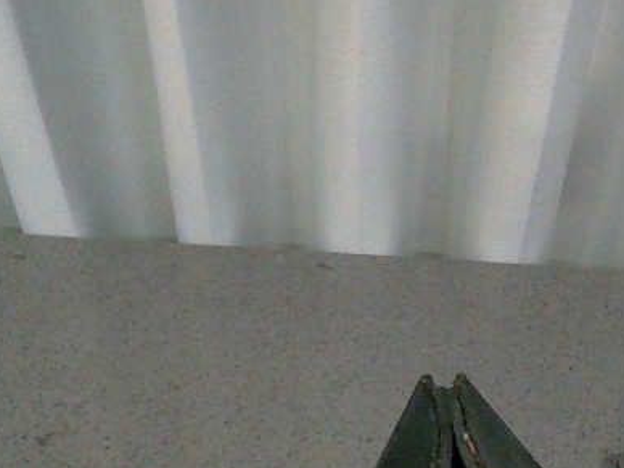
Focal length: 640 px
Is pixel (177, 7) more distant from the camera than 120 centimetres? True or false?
False
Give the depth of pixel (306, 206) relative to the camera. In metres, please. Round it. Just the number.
0.62
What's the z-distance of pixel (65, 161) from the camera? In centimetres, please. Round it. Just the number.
62
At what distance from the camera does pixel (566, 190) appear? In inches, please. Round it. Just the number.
23
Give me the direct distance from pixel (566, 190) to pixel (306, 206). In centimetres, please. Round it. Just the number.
24
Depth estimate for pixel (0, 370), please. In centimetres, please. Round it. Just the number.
48
